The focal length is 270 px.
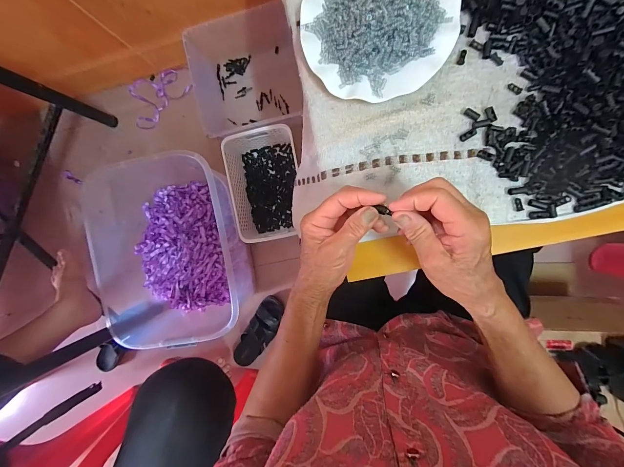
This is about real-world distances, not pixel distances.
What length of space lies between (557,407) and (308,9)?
528mm

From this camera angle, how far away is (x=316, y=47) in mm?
341

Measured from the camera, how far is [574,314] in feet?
2.170

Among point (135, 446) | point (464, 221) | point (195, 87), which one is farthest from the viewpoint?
point (195, 87)

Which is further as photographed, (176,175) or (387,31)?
(176,175)

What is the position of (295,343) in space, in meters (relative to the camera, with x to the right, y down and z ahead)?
(-0.020, 0.133, 0.328)

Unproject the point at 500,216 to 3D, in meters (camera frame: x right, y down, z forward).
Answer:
(0.236, -0.022, 0.342)

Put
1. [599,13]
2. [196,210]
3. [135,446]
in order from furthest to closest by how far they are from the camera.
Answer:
[196,210] → [135,446] → [599,13]

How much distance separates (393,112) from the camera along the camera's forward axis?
0.344m

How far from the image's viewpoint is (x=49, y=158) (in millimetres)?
875

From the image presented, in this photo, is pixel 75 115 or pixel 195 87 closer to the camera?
pixel 195 87

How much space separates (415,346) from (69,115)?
119.3 centimetres

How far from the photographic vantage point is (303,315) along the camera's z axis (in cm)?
31.8

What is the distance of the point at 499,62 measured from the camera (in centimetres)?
32.9

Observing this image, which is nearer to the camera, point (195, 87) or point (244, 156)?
point (195, 87)

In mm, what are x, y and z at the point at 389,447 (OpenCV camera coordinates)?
(68, 189, 241)

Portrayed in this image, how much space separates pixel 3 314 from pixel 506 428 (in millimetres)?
1516

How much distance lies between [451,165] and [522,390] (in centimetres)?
26.4

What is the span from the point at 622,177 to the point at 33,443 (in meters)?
1.296

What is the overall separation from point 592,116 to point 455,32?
175mm

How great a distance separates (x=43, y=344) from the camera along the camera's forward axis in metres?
0.627

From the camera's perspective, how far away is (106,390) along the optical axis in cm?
90.3

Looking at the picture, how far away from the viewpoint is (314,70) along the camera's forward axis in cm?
34.4
